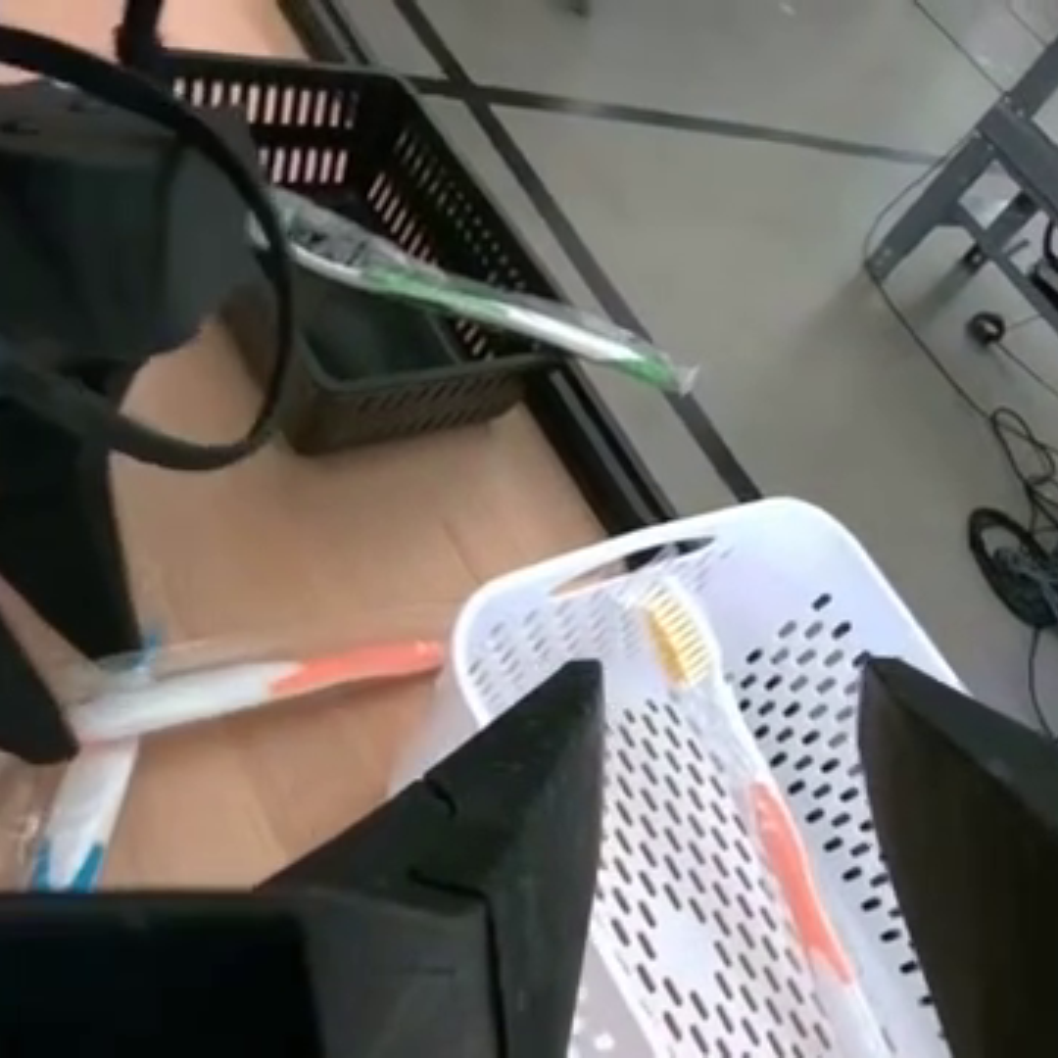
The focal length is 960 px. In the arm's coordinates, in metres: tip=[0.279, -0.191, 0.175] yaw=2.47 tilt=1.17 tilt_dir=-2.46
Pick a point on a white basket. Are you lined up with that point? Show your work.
White basket: pixel (695, 988)
Spot straight below the gripper: below the image
Offset right in the image ≈ 0.098 m
Offset up in the image ≈ 0.033 m
Image right, in the arm's axes = (cos(yaw), sin(yaw)) = (cos(2.47), sin(2.47)) = (-0.783, 0.622)
Image up, in the arm's axes = (-sin(yaw), cos(yaw)) = (-0.622, -0.783)
Move = offset right × image right + offset up × image up = 0.098 × (-0.783, 0.622) + 0.033 × (-0.622, -0.783) = (-0.097, 0.035) m
New position = tip + move = (0.279, -0.191) + (-0.097, 0.035) = (0.182, -0.156) m
Length of the move = √((-0.097)² + 0.035²) = 0.103 m
Lined up (within 0.02 m)? 0.103 ≥ 0.02, so no
